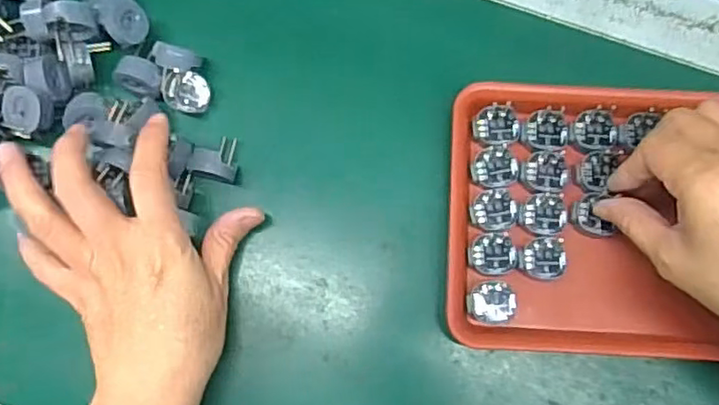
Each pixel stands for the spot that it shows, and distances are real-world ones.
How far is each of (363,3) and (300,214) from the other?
14.8 centimetres

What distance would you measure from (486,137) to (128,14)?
23.1cm

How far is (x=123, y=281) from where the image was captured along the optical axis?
33.3 centimetres

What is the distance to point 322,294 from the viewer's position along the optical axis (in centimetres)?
37.8

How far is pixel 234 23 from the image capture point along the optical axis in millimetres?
418

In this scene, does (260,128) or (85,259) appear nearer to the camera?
(85,259)

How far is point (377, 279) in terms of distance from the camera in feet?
1.242

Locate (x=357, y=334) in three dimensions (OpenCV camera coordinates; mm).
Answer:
(-1, 81, 375)

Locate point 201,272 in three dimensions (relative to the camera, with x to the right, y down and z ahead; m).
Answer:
(-0.088, 0.039, 0.346)

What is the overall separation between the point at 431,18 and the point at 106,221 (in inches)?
9.51

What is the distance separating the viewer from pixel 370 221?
383 mm

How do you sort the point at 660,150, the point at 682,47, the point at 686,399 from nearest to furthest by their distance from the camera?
the point at 660,150 → the point at 686,399 → the point at 682,47

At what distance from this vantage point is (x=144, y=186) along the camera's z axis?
335mm

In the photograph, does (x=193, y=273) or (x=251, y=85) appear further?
(x=251, y=85)

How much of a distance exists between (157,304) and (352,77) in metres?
0.190

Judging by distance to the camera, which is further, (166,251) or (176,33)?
(176,33)

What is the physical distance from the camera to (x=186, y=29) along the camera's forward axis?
41.6 centimetres

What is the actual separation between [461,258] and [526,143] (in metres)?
0.082

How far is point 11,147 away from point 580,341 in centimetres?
34.1

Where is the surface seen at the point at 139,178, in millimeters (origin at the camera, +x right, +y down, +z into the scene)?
(-118, -13, 335)

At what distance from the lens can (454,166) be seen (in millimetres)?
371

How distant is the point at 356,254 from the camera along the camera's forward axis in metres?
0.381

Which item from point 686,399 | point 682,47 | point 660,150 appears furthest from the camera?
point 682,47
